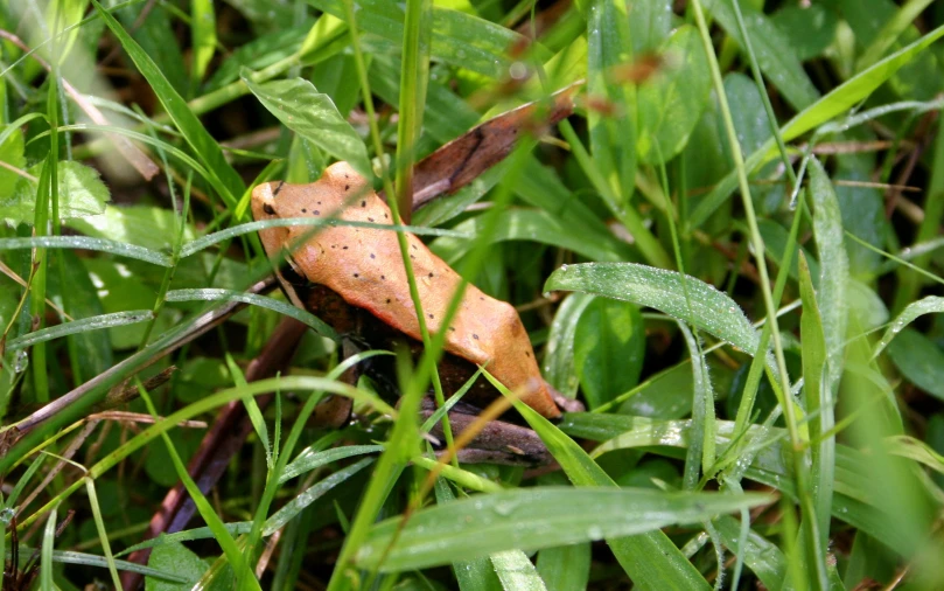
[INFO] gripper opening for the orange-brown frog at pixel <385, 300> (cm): 2
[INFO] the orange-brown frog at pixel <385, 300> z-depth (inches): 7
